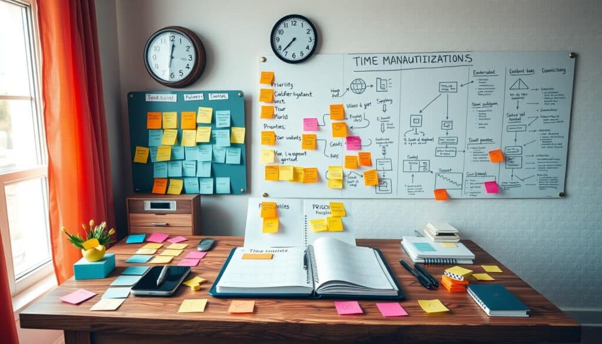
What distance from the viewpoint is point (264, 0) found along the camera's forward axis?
217 cm

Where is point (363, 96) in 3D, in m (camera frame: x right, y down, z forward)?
(0.39, -0.47, 2.21)

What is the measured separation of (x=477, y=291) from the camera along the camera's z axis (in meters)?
1.28

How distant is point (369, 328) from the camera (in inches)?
43.8

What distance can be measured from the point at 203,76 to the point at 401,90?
4.11 feet

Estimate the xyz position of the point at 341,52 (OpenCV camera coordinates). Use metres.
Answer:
(0.25, -0.74, 2.18)

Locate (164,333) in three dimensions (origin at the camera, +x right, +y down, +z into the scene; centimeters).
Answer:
(-44, 52, 114)

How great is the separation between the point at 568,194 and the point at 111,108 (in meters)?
2.96

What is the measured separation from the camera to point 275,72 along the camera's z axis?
2.20 metres

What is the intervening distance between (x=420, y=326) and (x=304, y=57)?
162 centimetres

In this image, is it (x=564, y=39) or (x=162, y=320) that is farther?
(x=564, y=39)

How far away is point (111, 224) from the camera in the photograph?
202 cm

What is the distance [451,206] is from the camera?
7.53 ft

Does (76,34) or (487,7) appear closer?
(76,34)

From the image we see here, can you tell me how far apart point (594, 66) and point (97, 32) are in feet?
9.71

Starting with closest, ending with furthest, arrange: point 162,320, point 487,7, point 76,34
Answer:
1. point 162,320
2. point 76,34
3. point 487,7

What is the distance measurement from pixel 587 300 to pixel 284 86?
2.48 m

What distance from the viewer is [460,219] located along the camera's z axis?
7.55 feet

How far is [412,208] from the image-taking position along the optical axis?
230 centimetres

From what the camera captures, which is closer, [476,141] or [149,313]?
[149,313]

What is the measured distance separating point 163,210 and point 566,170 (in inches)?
99.2

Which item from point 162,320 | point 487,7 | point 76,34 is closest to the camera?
point 162,320

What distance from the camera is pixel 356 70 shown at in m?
2.19
